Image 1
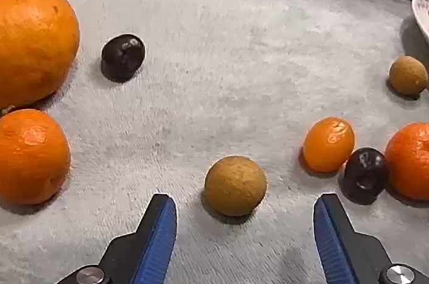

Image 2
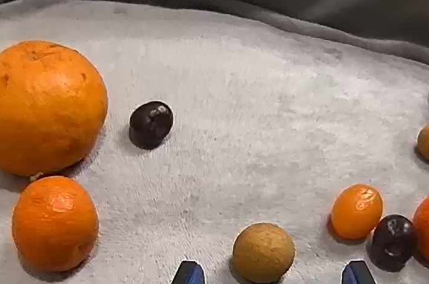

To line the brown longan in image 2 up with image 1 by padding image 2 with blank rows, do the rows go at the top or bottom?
bottom
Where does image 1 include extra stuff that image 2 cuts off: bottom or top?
bottom
